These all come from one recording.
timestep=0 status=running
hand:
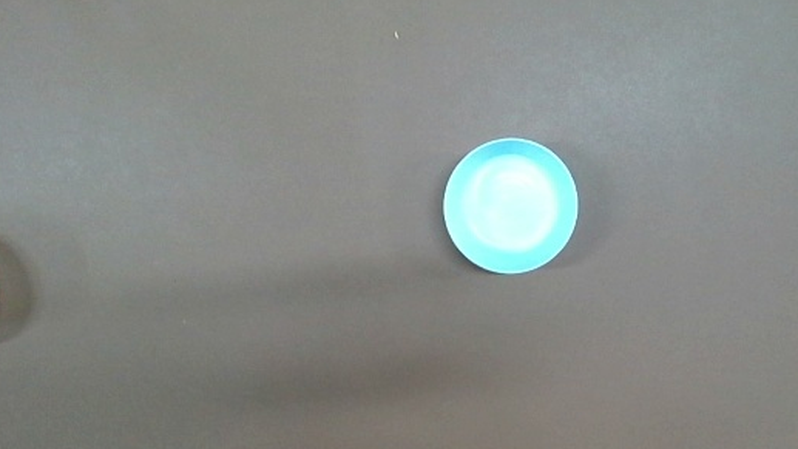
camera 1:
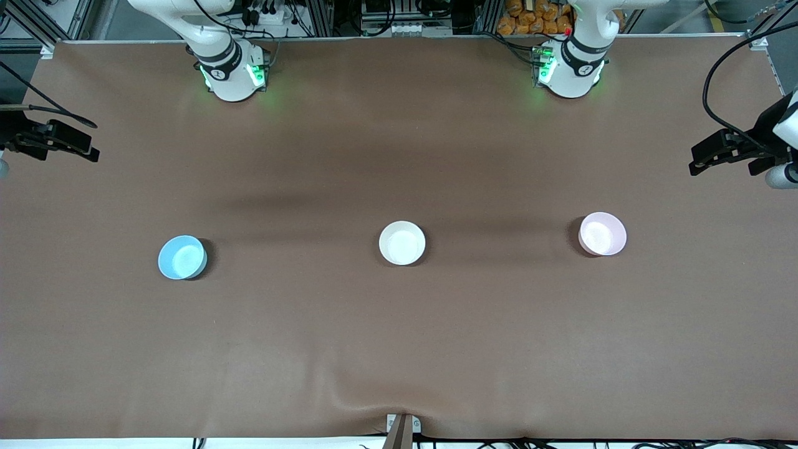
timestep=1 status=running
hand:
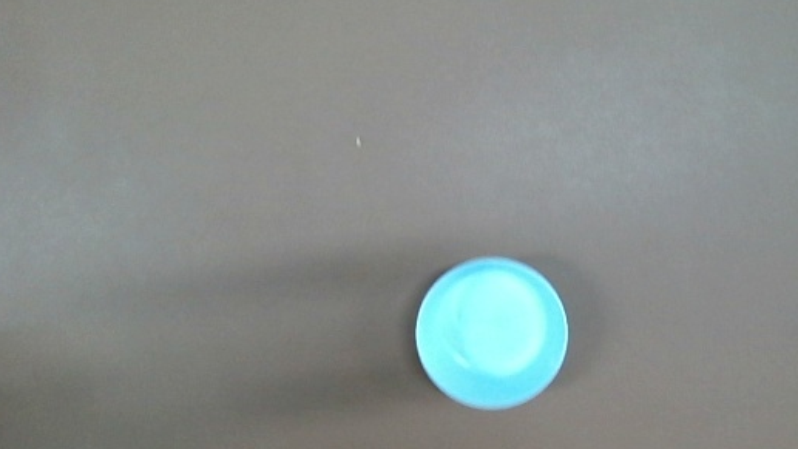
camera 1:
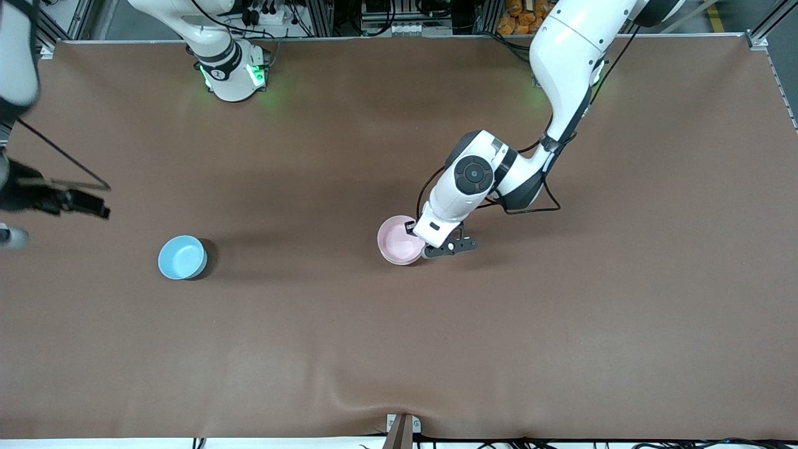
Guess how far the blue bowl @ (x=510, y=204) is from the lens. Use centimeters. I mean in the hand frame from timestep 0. 56
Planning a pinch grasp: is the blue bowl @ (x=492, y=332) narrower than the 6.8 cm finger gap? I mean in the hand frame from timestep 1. no
